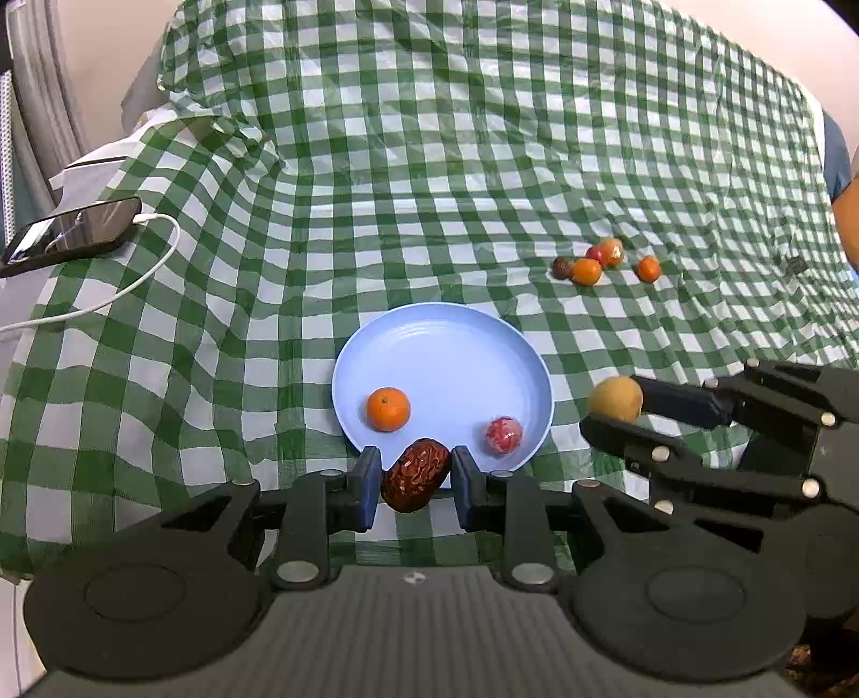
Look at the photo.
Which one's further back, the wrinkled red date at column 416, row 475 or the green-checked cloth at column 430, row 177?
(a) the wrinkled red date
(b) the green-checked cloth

(b) the green-checked cloth

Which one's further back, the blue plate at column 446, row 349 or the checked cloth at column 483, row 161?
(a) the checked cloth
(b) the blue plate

(a) the checked cloth

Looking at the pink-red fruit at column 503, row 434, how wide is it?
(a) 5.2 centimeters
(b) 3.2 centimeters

(b) 3.2 centimeters

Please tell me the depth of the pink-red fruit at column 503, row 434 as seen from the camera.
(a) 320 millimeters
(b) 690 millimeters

(a) 320 millimeters

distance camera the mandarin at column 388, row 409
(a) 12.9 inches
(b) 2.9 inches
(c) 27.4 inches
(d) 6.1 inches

(a) 12.9 inches

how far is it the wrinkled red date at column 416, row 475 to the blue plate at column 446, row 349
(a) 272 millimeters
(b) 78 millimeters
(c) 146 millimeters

(a) 272 millimeters

